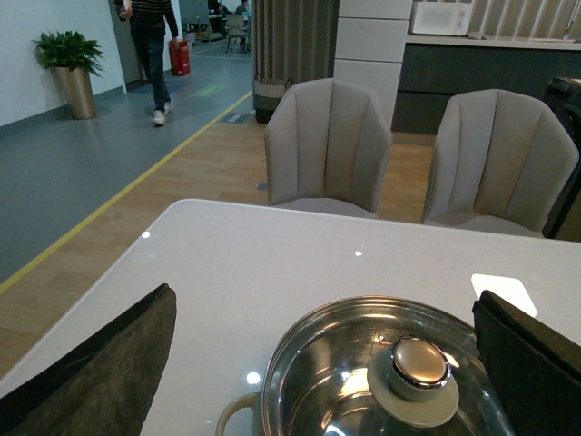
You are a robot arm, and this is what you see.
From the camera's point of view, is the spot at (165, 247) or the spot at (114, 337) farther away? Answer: the spot at (165, 247)
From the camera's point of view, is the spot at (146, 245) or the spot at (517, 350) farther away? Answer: the spot at (146, 245)
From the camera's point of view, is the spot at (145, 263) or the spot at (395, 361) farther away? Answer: the spot at (145, 263)
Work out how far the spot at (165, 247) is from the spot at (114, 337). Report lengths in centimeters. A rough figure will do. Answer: 68 cm
